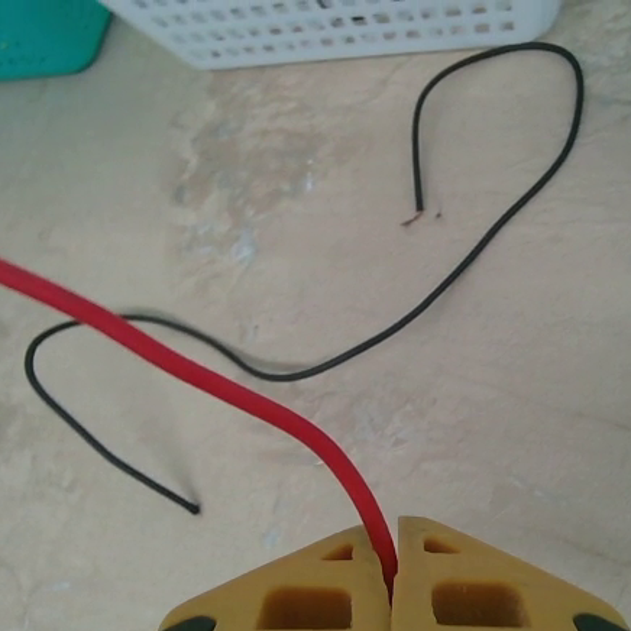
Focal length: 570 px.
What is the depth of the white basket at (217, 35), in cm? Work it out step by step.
Actual span ≈ 18.4 cm
Edge pixels: (149, 34), (539, 34)
Span in pixels = 539 − 149 = 390 px
Depth = focal length × actual span / span in pixels = 570 × 18.4 / 390 = 26.9 cm
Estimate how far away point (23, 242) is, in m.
0.31
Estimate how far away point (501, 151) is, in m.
0.25
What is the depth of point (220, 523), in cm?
22.8
